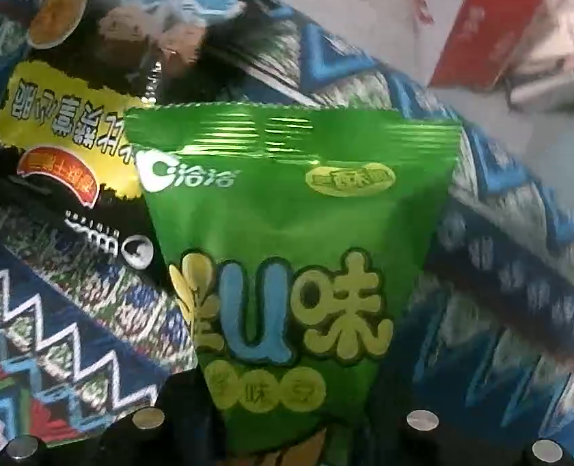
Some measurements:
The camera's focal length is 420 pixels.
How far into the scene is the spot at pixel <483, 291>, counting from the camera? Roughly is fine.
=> 0.13 meters.
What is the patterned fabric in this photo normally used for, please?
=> Covering a surface
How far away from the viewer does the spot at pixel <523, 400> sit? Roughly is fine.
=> 0.13 meters.
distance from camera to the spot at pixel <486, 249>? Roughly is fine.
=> 0.13 meters.
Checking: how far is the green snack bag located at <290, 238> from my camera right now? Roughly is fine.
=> 0.07 meters.
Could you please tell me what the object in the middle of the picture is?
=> It is a shiny green packet with colourful lettering on its front.
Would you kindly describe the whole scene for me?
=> A glossy green packet with blue and yellow lettering is held up close to the camera. Behind it is a blue, patterned fabric with zigzag shapes, and a dark package with a yellow label lies towards the upper left. The background on the right is rather blurry, with a reddish object near the top.
